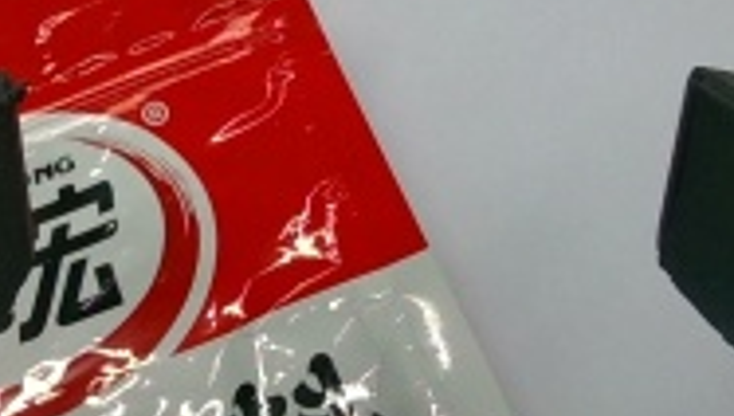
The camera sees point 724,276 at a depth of 99 mm.
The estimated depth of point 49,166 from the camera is 167 mm.
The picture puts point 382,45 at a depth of 211 mm.
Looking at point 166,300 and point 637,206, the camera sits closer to point 166,300.
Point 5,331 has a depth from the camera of 155 mm.
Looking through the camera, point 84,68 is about 174 mm away.
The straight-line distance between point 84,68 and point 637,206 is 120 mm.
